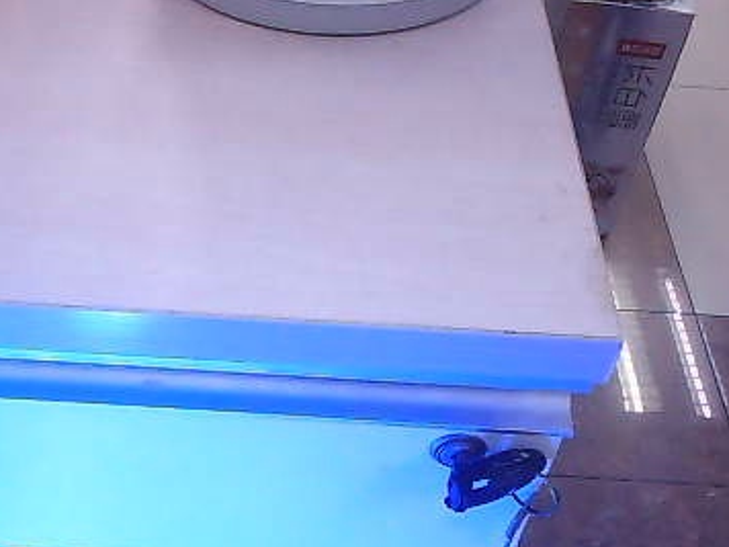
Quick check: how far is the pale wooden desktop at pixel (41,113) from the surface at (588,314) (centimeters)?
24.4 centimeters
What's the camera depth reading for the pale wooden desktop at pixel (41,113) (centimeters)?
40.5 centimeters
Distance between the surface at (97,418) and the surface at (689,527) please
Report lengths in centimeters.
97.9 centimeters
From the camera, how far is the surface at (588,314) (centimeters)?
34.7 centimeters
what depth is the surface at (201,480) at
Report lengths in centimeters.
40.6 centimeters
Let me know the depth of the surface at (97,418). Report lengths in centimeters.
37.4 centimeters
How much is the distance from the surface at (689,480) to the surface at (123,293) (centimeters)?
105.3 centimeters
